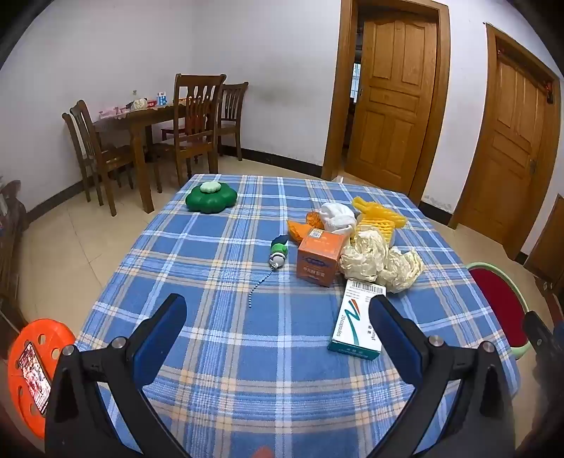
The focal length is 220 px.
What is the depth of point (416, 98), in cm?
139.7
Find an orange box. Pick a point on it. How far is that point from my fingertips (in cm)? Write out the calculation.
Where the fingertips would meet: at (279, 289), depth ≈ 13.1 cm
Orange box: at (319, 257), depth ≈ 22.8 cm
Ahead = object depth - fingertip depth = 22.8 - 13.1 = 9.7 cm
Right of the fingertips ≈ 4.3 cm
Down from the fingertips ≈ -0.8 cm
Straight-line distance = √(ahead² + right² + down²) = √(9.7² + 4.3² + (-0.8)²) = 10.6 cm
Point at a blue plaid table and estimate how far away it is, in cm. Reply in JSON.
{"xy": [219, 338], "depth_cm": 18.7}
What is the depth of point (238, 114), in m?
2.103
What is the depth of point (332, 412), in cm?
13.1
